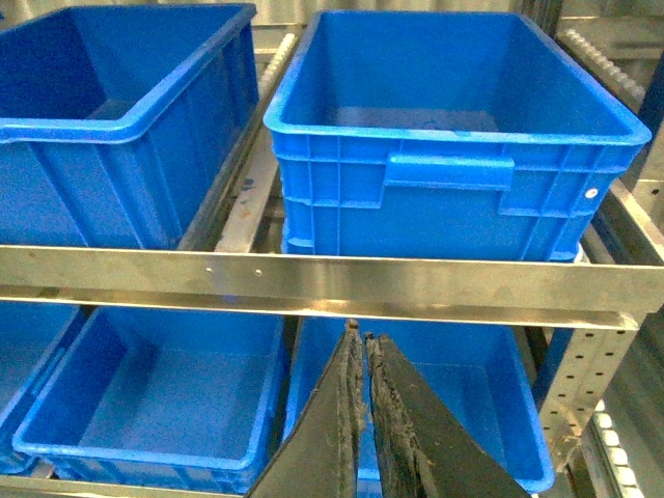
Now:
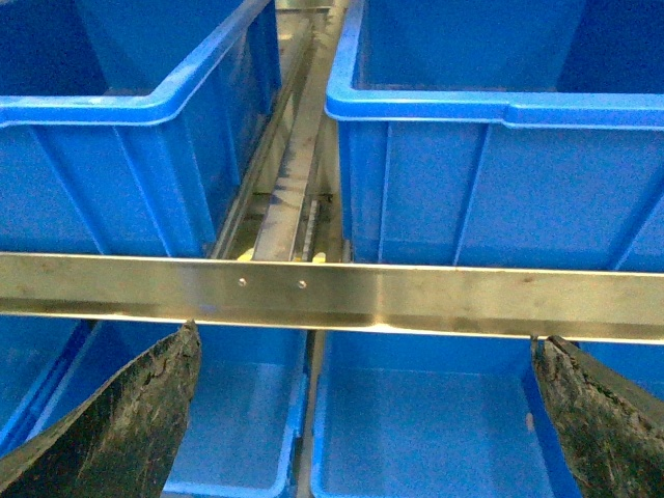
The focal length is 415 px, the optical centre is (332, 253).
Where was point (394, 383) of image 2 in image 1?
hidden
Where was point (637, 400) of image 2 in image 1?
on the gripper
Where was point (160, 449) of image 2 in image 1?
on the gripper
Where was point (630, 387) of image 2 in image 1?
on the gripper
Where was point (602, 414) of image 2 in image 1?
on the gripper
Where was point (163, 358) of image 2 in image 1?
on the gripper
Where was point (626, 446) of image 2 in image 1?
on the gripper
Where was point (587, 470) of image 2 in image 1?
on the gripper
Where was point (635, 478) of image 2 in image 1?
on the gripper
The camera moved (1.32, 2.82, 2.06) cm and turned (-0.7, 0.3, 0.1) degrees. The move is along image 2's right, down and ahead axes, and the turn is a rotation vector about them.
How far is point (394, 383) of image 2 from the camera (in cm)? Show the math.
In image 1: hidden, so can't triangulate
Depth by eye ~ 85.8 cm
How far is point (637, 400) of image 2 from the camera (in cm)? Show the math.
In image 1: it moves with the camera, so can't triangulate
Depth by eye ~ 7.4 cm
